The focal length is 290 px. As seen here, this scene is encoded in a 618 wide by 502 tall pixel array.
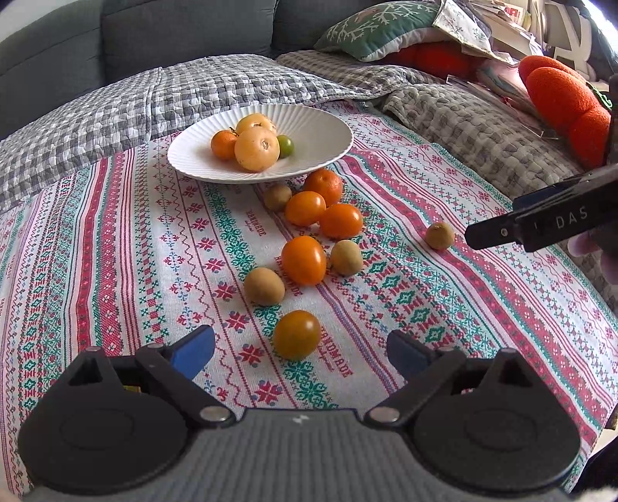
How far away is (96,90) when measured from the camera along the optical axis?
0.569 m

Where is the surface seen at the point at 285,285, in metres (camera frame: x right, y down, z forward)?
(-0.011, 0.016, 0.218)

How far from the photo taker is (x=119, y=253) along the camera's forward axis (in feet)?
0.752

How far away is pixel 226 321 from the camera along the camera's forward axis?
7.67 inches

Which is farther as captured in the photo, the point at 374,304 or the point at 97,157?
the point at 97,157

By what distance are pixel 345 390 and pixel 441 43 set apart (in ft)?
2.507

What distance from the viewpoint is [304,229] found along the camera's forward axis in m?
0.257

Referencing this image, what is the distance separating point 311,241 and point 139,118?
1.222 ft

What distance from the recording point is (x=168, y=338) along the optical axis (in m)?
0.178

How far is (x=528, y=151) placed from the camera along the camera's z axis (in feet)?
0.946

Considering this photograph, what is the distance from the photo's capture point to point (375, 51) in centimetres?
48.9

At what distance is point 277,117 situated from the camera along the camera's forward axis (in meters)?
0.366

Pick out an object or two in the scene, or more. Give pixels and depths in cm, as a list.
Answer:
- mandarin (323,186): 26.2 cm
- oval orange tomato (303,260): 20.4 cm
- white ribbed plate (320,128): 33.9 cm
- patterned cloth (115,239): 24.0 cm
- tan fruit (277,195): 26.2 cm
- small orange-yellow tomato (296,334): 16.6 cm

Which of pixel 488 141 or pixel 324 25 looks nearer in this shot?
pixel 488 141

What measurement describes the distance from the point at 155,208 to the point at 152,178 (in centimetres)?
6.8

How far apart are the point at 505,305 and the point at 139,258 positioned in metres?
0.320

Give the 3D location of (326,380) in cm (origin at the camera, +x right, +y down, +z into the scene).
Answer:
(1.7, 7.2, 16.7)

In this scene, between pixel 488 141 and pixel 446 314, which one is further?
pixel 488 141
